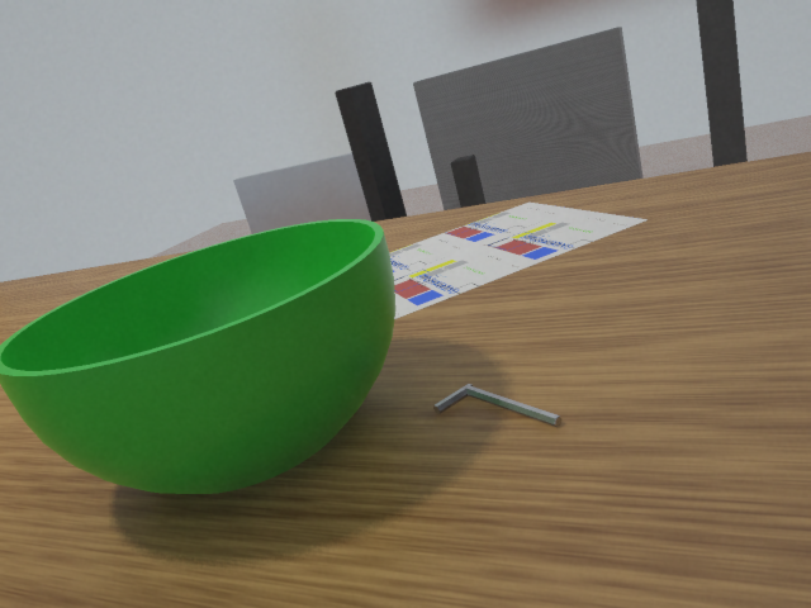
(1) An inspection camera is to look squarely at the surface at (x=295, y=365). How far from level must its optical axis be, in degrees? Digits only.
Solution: 8
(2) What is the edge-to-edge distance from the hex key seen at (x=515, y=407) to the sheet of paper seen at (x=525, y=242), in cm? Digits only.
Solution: 16.1
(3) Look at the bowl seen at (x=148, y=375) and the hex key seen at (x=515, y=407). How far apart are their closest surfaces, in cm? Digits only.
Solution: 3.6
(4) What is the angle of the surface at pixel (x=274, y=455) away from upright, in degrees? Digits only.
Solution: 40
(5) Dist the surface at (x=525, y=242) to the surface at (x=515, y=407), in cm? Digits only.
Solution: 32.4
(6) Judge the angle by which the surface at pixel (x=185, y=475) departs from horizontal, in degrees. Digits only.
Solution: 57
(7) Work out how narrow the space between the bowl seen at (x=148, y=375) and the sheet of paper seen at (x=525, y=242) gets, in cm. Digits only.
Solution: 6.0
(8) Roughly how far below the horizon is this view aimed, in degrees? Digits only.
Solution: 19
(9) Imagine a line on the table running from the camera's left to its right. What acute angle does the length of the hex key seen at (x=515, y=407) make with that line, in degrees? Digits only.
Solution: 53
